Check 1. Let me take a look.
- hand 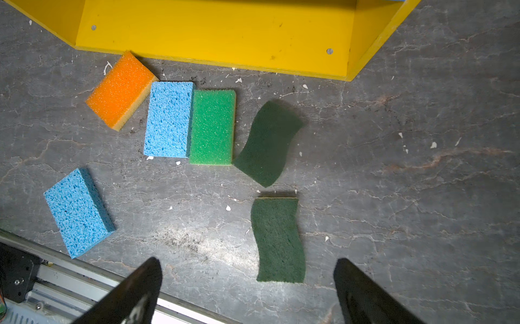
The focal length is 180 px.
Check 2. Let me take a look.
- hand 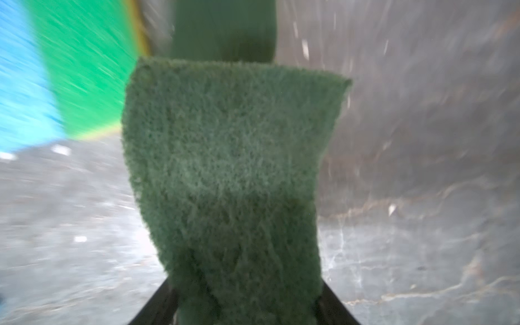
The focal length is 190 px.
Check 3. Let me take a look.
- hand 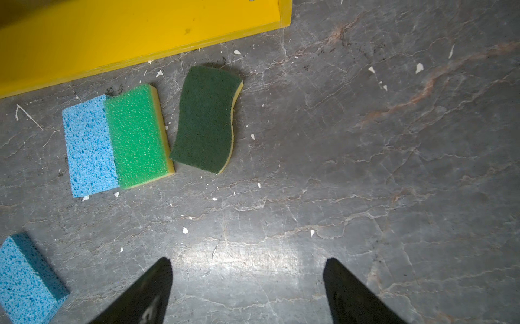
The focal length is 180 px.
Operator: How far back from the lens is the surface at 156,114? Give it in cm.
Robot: It's 23.5 cm away.
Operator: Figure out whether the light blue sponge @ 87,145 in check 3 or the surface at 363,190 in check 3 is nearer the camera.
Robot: The surface at 363,190 in check 3 is nearer the lens.
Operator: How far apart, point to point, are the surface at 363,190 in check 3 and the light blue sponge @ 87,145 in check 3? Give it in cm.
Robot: Looks like 35.5 cm.
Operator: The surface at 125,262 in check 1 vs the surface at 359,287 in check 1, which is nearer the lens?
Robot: Pretty sure it's the surface at 359,287 in check 1.
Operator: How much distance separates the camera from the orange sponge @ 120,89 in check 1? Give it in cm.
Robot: About 31.4 cm from the camera.
